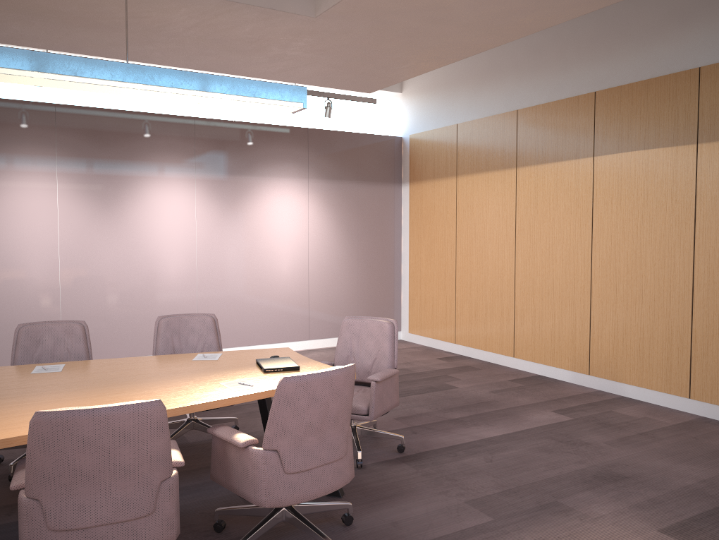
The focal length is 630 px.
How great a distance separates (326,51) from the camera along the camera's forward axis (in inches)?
202

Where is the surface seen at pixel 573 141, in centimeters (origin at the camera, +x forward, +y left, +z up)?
(660, -226, 135)

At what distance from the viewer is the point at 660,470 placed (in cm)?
424

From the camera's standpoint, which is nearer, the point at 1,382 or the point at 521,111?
the point at 1,382

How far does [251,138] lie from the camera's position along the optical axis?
811 centimetres

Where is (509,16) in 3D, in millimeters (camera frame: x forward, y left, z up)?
(4319, -1035, 1749)

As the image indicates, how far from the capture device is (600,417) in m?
5.46

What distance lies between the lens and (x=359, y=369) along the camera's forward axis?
15.7ft

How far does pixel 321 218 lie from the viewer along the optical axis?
8689 millimetres

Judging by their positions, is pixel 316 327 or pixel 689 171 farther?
pixel 316 327

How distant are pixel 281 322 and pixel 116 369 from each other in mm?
4566

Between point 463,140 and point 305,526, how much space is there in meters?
6.02

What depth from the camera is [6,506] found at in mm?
3677

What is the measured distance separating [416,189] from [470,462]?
17.3 feet

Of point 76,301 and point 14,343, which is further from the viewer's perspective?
point 76,301

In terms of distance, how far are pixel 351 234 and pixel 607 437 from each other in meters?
4.88

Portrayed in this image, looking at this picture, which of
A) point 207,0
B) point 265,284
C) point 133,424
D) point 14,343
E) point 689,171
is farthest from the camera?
point 265,284

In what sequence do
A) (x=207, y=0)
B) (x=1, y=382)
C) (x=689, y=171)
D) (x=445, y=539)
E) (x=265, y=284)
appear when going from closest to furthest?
(x=445, y=539) → (x=1, y=382) → (x=207, y=0) → (x=689, y=171) → (x=265, y=284)

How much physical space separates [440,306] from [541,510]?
5075 mm

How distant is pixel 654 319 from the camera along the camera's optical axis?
231 inches

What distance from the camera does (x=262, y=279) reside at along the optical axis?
8291mm

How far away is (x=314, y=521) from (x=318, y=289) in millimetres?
5363

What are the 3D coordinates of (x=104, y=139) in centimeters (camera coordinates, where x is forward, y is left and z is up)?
(721, 294, 150)
